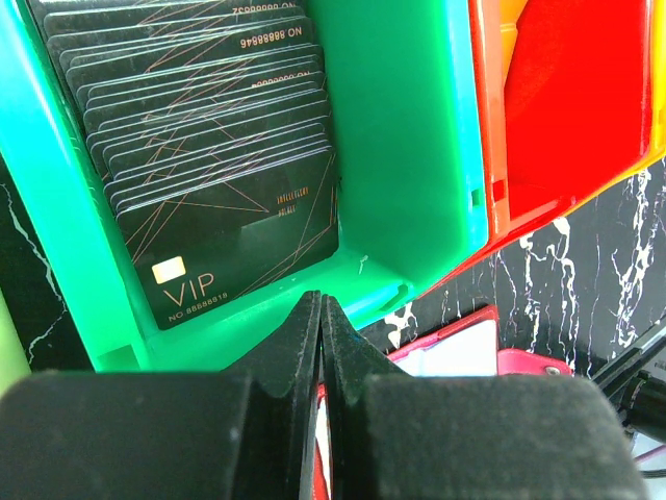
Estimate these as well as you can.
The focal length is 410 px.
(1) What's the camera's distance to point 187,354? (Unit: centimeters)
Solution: 14.4 cm
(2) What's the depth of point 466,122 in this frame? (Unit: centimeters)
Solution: 12.7 cm
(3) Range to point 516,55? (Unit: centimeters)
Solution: 21.9 cm
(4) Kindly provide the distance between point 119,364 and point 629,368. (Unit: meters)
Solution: 0.515 m
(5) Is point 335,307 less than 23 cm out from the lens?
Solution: Yes
